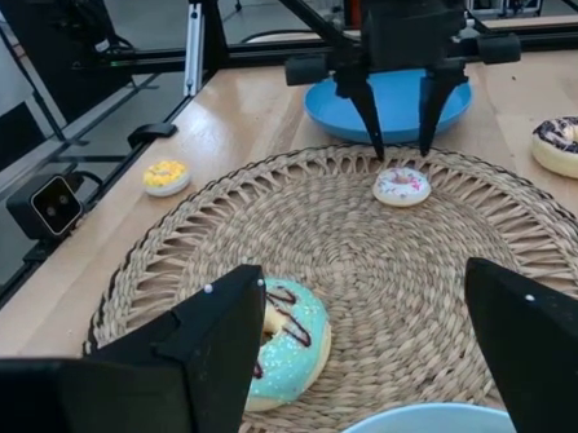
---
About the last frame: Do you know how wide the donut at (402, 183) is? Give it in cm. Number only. 4.9
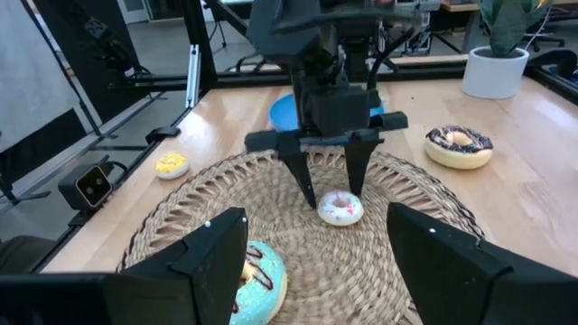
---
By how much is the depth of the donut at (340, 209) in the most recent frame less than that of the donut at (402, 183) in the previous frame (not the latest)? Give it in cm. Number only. 5.4
